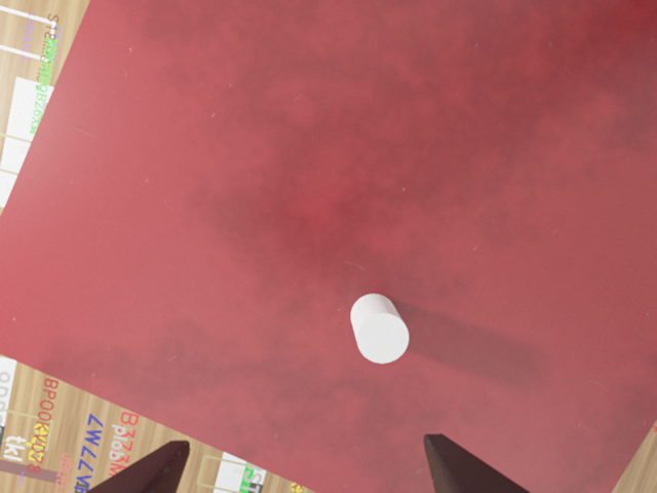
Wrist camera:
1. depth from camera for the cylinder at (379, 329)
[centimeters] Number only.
28
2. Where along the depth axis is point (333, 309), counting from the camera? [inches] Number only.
13
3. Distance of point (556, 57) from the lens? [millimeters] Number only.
302
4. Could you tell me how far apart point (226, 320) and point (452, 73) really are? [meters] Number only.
0.20
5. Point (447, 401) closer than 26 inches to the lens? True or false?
True
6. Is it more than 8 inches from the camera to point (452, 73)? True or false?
True
